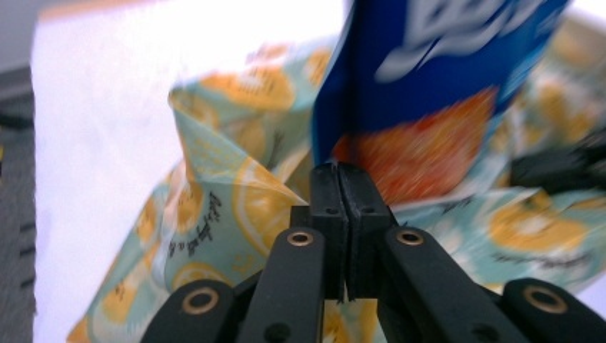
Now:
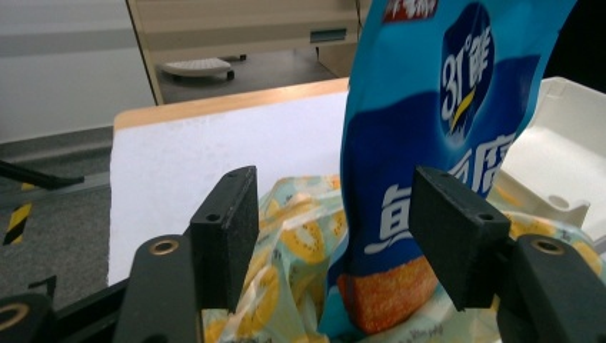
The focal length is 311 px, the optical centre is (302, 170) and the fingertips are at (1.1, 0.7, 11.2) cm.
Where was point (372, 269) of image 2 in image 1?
[394, 115]
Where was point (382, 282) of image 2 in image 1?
[406, 143]
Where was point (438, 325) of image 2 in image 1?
[465, 198]
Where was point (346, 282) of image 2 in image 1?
[349, 148]
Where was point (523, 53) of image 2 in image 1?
out of view
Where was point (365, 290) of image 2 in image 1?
[379, 161]
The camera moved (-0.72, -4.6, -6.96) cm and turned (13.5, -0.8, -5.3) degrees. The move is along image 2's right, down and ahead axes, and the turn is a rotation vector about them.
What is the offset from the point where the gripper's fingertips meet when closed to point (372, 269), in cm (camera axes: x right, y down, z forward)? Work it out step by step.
Same point in image 1: (394, 115)
Lens distortion: small
Corrected for the turn = (394, 115) rotated by (-13.5, 0.8, 5.3) degrees = (399, 198)
Shift in y = 198 − 269 = -71 px
Pixels from centre = 198 − 170 = 28 px
Depth = (focal length × move down − pixels from centre × move ahead) / shift = (311 × (-4.6) − 28 × (-6.96)) / (-71) = (-1430.6 − (-194.88)) / (-71) = -1235.72 / (-71) = 17.4 cm
Right of the camera = (x − centre x) × depth / focal length = (372 − 302) × 17.4 / 311 = 3.9 cm
Down from the camera = (y − centre y) × depth / focal length = (269 − 170) × 17.4 / 311 = 5.5 cm
From the fingertips = (right, down, depth) − fingertips = (3.9, 5.5, 17.4) − (1.1, 0.7, 11.2) = (2.8, 4.8, 6.2) cm
Would the fingertips close on that exact spot? no
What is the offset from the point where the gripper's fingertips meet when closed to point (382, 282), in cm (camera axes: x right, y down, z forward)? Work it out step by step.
Same point in image 1: (406, 143)
Lens distortion: small
Corrected for the turn = (406, 143) rotated by (-13.5, 0.8, 5.3) degrees = (411, 227)
Shift in y = 227 − 282 = -55 px
Pixels from centre = 227 − 170 = 57 px
Depth = (focal length × move down − pixels from centre × move ahead) / shift = (311 × (-4.6) − 57 × (-6.96)) / (-55) = (-1430.6 − (-396.72)) / (-55) = -1033.88 / (-55) = 18.8 cm
Right of the camera = (x − centre x) × depth / focal length = (382 − 302) × 18.8 / 311 = 4.8 cm
Down from the camera = (y − centre y) × depth / focal length = (282 − 170) × 18.8 / 311 = 6.8 cm
From the fingertips = (right, down, depth) − fingertips = (4.8, 6.8, 18.8) − (1.1, 0.7, 11.2) = (3.7, 6.1, 7.6) cm
Would the fingertips close on that exact spot? no
